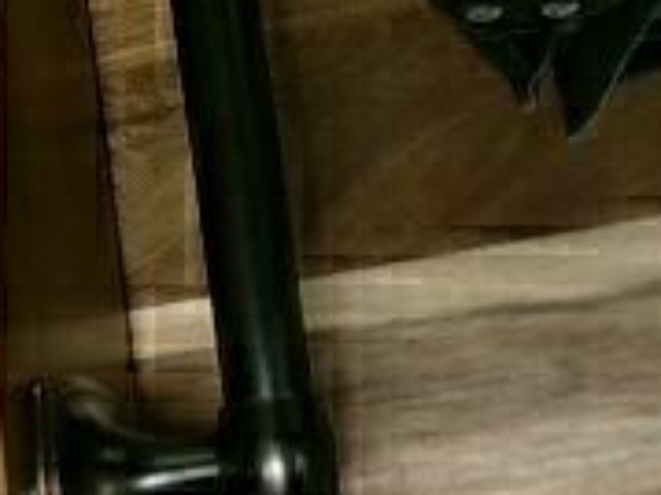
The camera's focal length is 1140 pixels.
How far is the dark metal handle bar near 249,241 away from pixel 190,485 in centimeters? Digits only.
=> 5.8
Between pixel 252,57 and pixel 563,275, what's the distance in centimeters? Digits only.
=> 11.1
Okay, the dark metal handle bar near 249,241 versus pixel 563,275: which one's closer to the camera?
=> dark metal handle bar near 249,241
How far is pixel 415,238 from me, looking through this camera in centimeters? Digits only.
=> 33.2
Is pixel 504,437 less than 20 cm from the camera? Answer yes or no.
=> No.
So how far away from us is pixel 278,382 in this picture in centimeters? Digits only.
=> 26.2
Hey, which is nearer the camera, pixel 252,57 or pixel 430,53?
=> pixel 252,57
the depth at pixel 190,485 in centimeters? Digits only.
=> 25.9
